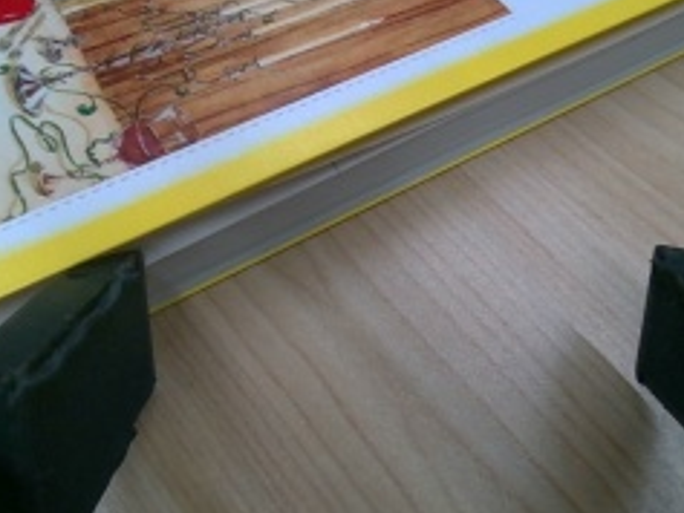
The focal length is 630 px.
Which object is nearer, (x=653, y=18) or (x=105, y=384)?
(x=105, y=384)

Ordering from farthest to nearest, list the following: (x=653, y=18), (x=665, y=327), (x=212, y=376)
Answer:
(x=653, y=18), (x=212, y=376), (x=665, y=327)

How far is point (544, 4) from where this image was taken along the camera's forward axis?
0.121 m

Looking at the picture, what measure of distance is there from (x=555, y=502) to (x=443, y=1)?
0.300 ft

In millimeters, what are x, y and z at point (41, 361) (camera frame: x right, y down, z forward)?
(-30, 10, 62)

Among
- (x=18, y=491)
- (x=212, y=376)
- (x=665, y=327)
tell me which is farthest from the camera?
(x=212, y=376)

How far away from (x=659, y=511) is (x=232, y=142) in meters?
0.088

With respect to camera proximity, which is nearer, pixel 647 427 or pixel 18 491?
pixel 18 491

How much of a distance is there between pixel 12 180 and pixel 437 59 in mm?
75

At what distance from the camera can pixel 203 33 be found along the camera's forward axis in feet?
0.377

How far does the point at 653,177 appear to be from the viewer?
0.410 feet

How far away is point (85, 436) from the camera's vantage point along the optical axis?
6.8 centimetres

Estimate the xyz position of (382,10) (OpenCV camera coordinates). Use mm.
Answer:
(8, -47, 119)

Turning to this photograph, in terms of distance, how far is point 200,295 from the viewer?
11.0 cm

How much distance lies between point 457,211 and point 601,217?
0.028m

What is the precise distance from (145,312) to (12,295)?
17mm

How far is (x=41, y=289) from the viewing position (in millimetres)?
81

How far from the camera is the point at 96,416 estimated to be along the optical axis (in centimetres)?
7.0

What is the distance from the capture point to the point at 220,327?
10.7 centimetres

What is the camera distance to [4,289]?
8.2 cm

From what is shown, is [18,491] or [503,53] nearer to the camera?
[18,491]

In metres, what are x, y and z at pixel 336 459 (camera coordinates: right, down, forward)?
(-0.001, 0.031, 0.098)

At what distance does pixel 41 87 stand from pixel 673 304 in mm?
105
